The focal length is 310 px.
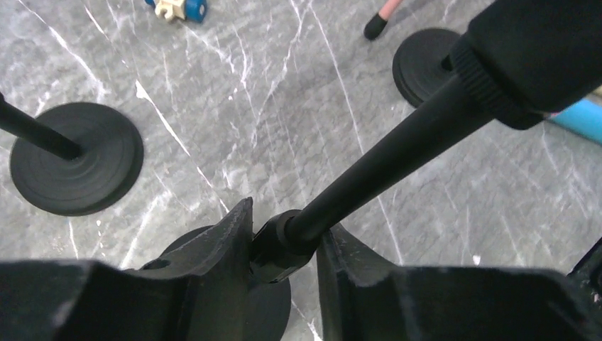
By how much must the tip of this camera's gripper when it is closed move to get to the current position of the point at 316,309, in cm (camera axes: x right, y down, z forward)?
(2.1, 10.9, 13.2)

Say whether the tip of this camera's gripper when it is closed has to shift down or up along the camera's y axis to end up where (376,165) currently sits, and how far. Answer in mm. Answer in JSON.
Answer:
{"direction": "up", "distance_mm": 19}

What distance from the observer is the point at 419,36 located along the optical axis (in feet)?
1.18

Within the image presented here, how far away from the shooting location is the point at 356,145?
0.33 meters

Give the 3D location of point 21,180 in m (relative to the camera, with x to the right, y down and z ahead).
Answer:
(-0.247, 0.007, 0.269)

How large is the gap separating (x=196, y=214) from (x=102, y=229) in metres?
0.09

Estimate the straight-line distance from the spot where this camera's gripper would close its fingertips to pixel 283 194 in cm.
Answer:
15.7

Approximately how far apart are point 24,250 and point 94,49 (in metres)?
0.21

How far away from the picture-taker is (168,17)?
0.32 metres

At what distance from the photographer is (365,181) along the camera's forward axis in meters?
0.08

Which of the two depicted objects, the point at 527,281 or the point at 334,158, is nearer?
the point at 527,281

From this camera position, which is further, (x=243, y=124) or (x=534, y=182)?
(x=534, y=182)

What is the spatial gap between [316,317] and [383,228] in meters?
0.11

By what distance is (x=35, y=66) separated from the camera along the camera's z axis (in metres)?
0.31

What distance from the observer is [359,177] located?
8.5 centimetres

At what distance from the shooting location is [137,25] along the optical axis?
0.34m

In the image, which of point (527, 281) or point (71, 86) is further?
point (71, 86)

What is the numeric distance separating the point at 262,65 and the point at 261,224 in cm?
17.6

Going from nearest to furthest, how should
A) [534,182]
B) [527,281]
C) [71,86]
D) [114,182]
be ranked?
1. [527,281]
2. [114,182]
3. [71,86]
4. [534,182]

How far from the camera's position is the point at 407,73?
34.4 cm

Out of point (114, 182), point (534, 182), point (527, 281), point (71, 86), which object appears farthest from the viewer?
point (534, 182)

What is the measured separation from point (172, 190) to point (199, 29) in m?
0.19

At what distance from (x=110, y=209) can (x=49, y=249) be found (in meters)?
0.06

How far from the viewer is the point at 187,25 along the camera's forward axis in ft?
1.13

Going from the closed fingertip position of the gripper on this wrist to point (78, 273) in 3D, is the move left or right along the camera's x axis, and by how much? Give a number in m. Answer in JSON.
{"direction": "left", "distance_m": 0.020}

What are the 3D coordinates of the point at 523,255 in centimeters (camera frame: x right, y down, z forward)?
(23.4, 8.7, 31.8)

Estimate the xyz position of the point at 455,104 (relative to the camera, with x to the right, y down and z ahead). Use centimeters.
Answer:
(3.1, -1.4, 6.2)
